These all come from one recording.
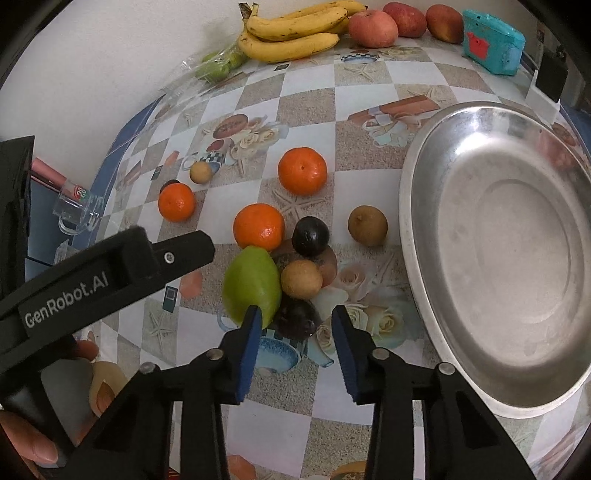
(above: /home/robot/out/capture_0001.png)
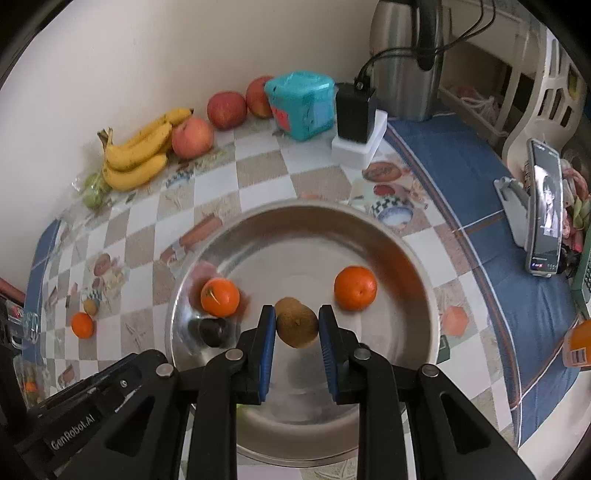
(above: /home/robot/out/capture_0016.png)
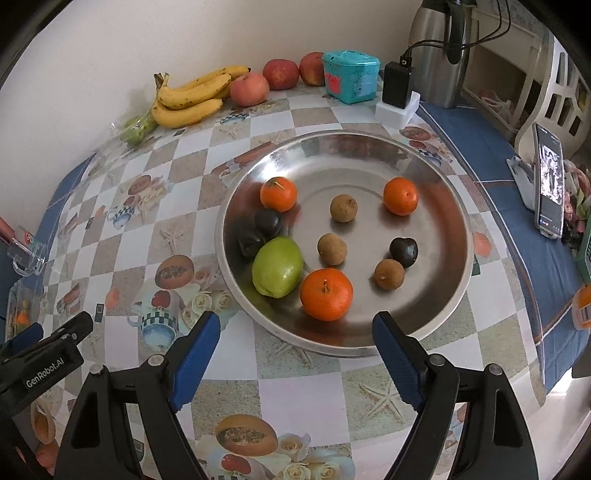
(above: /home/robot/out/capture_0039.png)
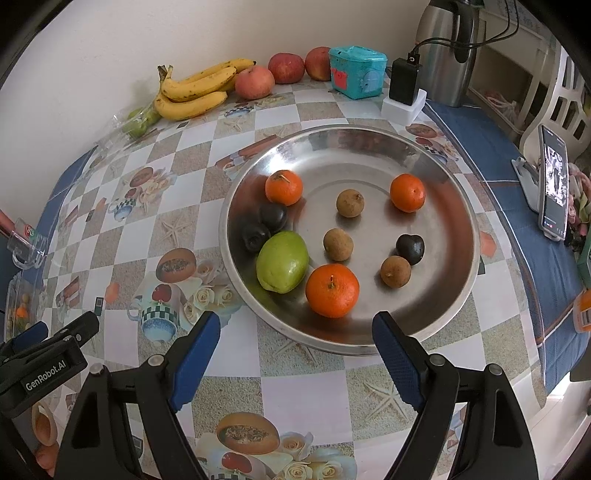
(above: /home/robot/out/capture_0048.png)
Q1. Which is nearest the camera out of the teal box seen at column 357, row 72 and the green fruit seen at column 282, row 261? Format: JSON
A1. {"result": "green fruit"}

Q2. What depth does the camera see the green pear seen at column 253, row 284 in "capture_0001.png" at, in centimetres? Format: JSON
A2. {"result_cm": 12.7}

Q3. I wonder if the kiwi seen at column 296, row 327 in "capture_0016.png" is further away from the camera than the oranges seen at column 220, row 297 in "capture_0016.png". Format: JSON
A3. {"result": false}

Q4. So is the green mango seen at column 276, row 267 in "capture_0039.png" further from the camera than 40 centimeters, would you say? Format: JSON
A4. {"result": false}

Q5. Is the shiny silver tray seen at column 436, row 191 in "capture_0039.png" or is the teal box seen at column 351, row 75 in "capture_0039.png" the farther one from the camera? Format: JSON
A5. {"result": "teal box"}

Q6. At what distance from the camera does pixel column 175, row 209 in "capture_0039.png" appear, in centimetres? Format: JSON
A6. {"result_cm": 25.6}

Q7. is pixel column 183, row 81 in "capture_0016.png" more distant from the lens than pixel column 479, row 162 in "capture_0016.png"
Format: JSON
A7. {"result": true}

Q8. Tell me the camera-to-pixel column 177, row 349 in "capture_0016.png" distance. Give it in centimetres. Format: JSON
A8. {"result_cm": 17.3}

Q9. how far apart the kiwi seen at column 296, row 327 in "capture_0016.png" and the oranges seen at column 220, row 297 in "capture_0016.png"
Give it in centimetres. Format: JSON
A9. {"result_cm": 9.3}

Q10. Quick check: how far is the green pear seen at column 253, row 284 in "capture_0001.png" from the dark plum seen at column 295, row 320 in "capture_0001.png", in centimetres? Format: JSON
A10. {"result_cm": 3.2}

